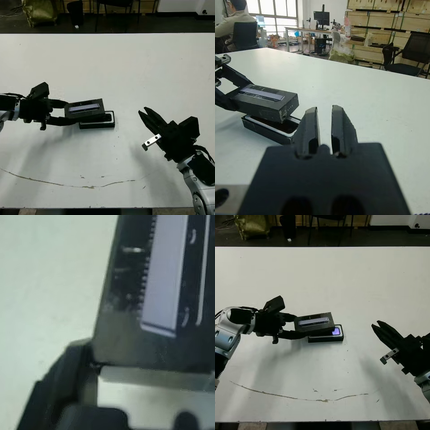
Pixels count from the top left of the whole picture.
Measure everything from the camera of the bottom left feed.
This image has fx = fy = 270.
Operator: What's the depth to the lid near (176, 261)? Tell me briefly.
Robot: Looks like 105 mm.
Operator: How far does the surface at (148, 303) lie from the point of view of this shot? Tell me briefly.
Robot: It's 101 mm away.
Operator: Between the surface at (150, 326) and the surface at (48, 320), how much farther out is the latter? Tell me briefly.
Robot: Looks like 84 mm.
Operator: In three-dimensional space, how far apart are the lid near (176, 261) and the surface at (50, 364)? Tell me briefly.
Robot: 97 mm
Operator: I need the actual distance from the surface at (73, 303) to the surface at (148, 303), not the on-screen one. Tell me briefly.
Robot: About 89 mm, straight-line.
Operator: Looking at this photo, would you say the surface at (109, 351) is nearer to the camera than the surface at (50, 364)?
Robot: yes
